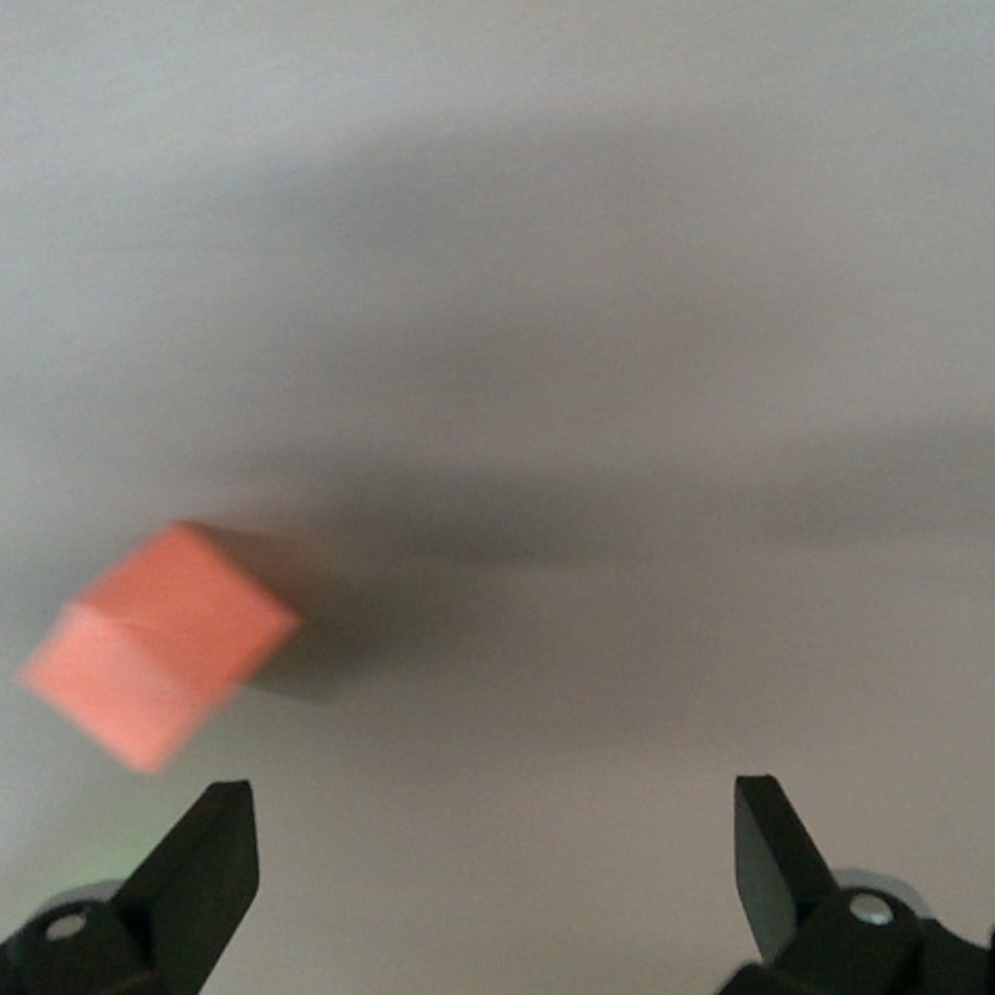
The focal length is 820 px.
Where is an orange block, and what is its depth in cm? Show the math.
Pixel: (158, 642)
Opposite edges: (90, 585), (220, 705)
Size in the image = sqrt((220 - 90)^2 + (705 - 585)^2) = 177 px
Actual size: about 6.6 cm
Distance from the camera = focal length * actual size / size in the image = 820 * 6.6 / 177 = 30.6 cm
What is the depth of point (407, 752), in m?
0.378
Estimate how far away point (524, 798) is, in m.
0.376
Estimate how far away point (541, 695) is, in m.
0.345
